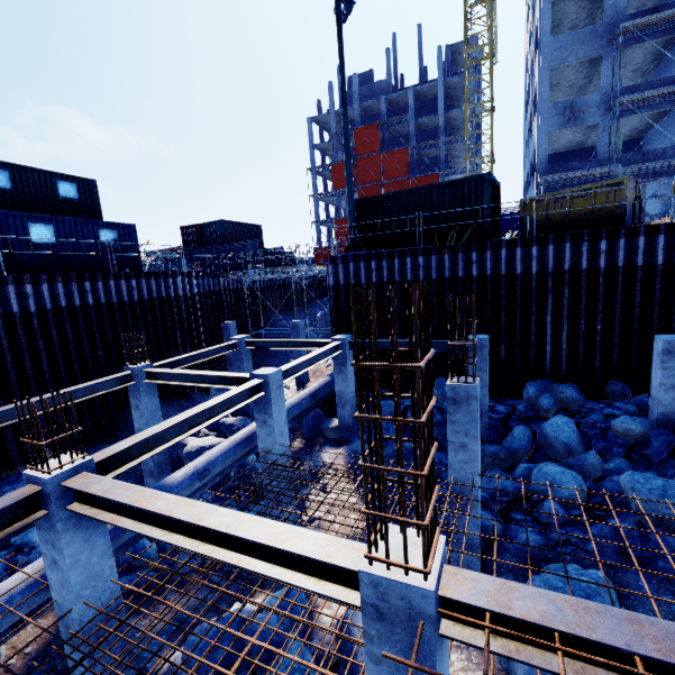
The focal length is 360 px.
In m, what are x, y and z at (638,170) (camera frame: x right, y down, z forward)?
(19.40, -10.79, 23.10)

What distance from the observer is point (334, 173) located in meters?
54.1

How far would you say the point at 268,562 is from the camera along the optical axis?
3701mm

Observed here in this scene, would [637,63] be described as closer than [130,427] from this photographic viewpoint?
No

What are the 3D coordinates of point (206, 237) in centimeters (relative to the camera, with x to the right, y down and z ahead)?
(-1293, -983, 3542)

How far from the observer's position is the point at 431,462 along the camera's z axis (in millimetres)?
2730

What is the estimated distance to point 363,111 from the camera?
2170 inches

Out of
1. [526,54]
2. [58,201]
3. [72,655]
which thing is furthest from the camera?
[526,54]

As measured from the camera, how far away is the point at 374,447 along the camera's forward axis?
3048 mm

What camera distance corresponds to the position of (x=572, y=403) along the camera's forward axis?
483 inches

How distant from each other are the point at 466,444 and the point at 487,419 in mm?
5223

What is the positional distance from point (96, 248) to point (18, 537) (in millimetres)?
12725

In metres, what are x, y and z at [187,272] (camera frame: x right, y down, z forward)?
(-8.02, -3.47, 19.18)

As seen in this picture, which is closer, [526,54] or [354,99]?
[526,54]

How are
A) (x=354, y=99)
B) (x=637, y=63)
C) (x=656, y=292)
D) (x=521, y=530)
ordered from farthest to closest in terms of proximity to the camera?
1. (x=354, y=99)
2. (x=637, y=63)
3. (x=656, y=292)
4. (x=521, y=530)

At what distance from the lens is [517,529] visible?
8879 mm

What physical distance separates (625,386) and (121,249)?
73.7 ft

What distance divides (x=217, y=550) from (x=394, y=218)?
1355 cm

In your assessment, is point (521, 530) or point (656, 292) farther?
point (656, 292)

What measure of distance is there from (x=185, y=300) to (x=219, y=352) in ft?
18.5

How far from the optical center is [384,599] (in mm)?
2849

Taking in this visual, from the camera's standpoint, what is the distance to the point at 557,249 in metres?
12.5

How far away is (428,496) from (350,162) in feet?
51.1
